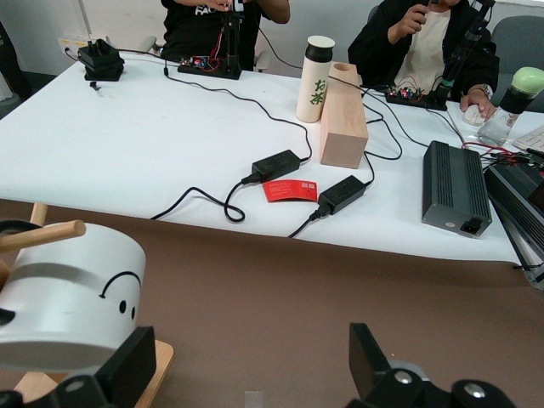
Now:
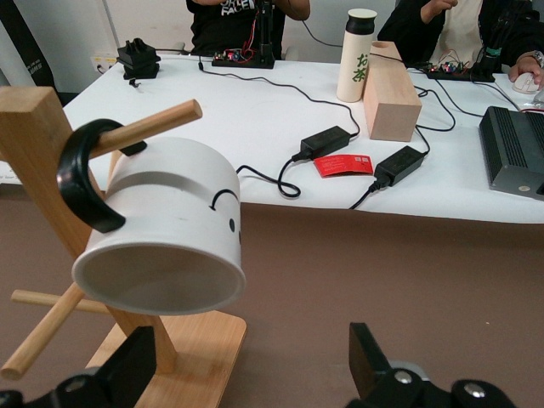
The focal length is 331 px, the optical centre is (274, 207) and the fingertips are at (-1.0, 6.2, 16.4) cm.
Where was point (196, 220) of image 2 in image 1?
[82, 312]
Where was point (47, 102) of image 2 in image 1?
out of view
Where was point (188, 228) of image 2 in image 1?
[72, 321]
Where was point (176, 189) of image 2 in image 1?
[68, 282]
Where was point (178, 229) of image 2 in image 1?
[63, 323]
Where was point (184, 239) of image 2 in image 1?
[66, 333]
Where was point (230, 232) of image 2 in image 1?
[119, 314]
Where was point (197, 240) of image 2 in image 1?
[79, 333]
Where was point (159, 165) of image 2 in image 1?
[56, 256]
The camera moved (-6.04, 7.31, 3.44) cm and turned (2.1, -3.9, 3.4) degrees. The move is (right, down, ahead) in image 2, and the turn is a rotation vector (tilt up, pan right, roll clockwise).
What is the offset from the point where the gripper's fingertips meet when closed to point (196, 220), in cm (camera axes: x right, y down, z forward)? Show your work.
In image 1: (82, 312)
Lens distortion: small
With the camera's turn undone = (82, 312) rotated by (-2.1, 3.9, -3.4) degrees = (115, 332)
Disparity in y = 332 - 220 = 112 px
Pixels from centre = 332 - 207 = 125 px
Depth = (focal length · move down - pixels from centre · move ahead) / disparity = (331 · 7.31 - 125 · 3.44) / 112 = (2419.61 - 430) / 112 = 1989.61 / 112 = 17.8 cm
Right of the camera = (x - centre x) · depth / focal length = (196 - 274) · 17.8 / 331 = -4.2 cm
Down from the camera = (y - centre y) · depth / focal length = (220 - 207) · 17.8 / 331 = 0.7 cm
Offset = (right, down, depth) - fingertips = (-4.2, 0.7, 17.8) - (-1.0, 6.2, 16.4) = (-3.2, -5.5, 1.4) cm
Would the fingertips close on that exact spot? no
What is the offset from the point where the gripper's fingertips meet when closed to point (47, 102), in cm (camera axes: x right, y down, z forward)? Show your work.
In image 1: out of view, so can't triangulate
Depth by eye ≈ 15.7 cm
Right of the camera ≈ -11.0 cm
Down from the camera ≈ -5.1 cm
Offset = (right, down, depth) - fingertips = (-11.0, -5.1, 15.7) - (-1.0, 6.2, 16.4) = (-10.0, -11.3, -0.7) cm
Would the fingertips close on that exact spot? no
